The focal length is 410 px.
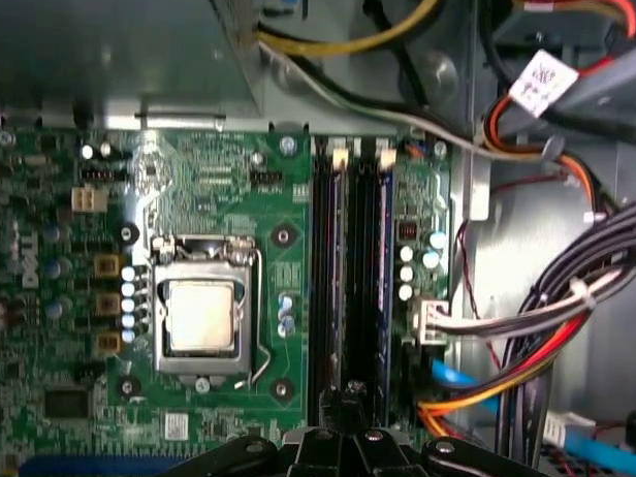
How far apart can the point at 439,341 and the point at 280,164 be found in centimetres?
10.9

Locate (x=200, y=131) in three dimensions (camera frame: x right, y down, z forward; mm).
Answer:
(-56, -51, 197)

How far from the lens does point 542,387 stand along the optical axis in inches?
5.90

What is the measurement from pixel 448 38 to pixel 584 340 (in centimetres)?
18.0

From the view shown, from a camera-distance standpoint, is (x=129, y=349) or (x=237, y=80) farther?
(x=129, y=349)

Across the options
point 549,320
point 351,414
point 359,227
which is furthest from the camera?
point 359,227

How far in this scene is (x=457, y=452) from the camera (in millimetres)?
95

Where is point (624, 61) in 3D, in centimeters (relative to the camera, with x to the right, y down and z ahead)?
(8.1, -4.7, 10.9)

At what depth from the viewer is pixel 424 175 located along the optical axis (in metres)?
0.200

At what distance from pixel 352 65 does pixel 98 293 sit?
6.63 inches

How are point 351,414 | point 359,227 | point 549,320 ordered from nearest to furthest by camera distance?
point 351,414 → point 549,320 → point 359,227

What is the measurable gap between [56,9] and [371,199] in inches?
5.11

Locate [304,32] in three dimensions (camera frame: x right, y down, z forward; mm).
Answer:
(-7, -104, 207)

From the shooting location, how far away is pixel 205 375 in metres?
0.198

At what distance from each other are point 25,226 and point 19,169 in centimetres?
2.7

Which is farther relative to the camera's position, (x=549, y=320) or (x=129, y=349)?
(x=129, y=349)

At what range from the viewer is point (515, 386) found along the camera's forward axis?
15.7cm

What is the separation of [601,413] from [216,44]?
26.8 centimetres

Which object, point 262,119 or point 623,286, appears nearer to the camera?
point 623,286

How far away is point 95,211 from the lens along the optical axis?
0.188 meters

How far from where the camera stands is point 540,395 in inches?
5.87

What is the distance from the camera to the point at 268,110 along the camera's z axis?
207 millimetres

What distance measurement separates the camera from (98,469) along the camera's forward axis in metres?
0.190
